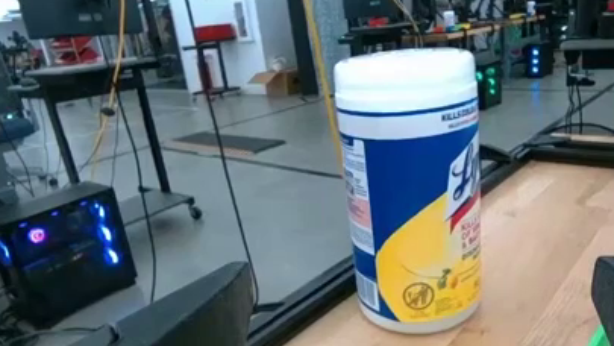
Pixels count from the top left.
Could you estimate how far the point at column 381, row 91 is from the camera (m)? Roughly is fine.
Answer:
0.31 m
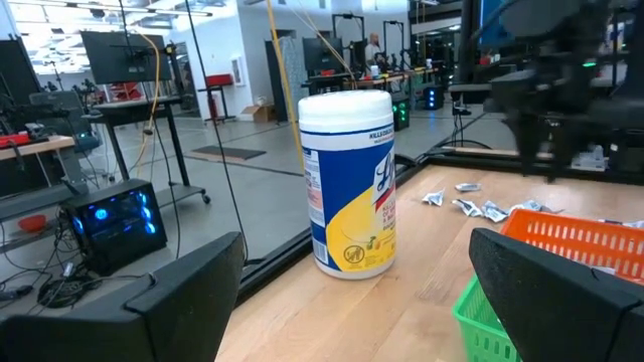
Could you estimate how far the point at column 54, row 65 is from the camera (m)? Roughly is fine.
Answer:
3.64 m
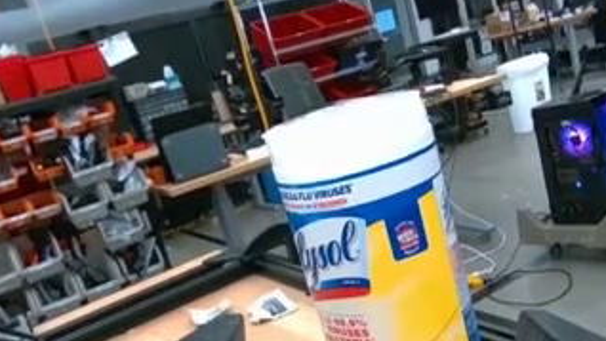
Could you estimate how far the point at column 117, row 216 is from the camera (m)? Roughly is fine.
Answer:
2.57 m
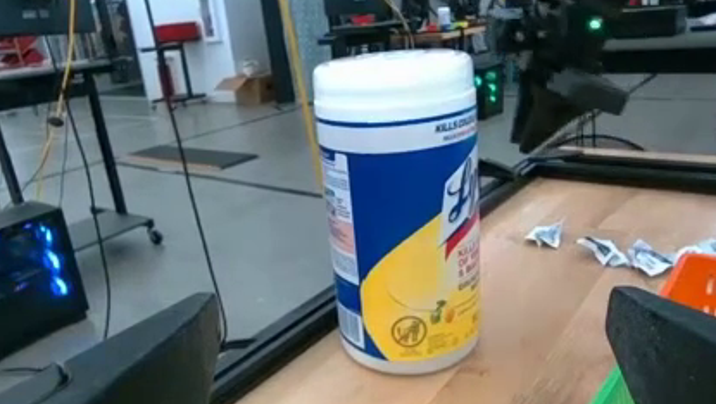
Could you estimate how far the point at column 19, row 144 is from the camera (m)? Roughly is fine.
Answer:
3.34 m
